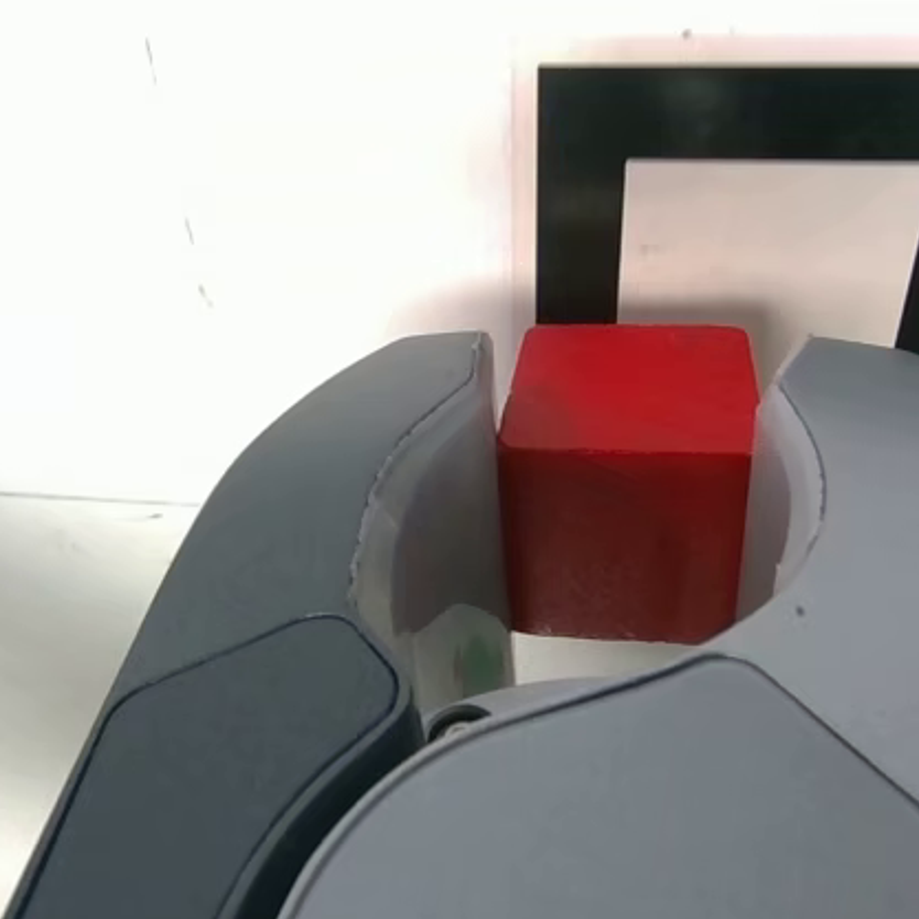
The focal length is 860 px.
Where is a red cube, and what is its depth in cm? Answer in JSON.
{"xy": [666, 536], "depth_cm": 12.7}
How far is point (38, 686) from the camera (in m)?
0.277
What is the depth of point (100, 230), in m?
0.195
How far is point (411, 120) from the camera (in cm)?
17.6
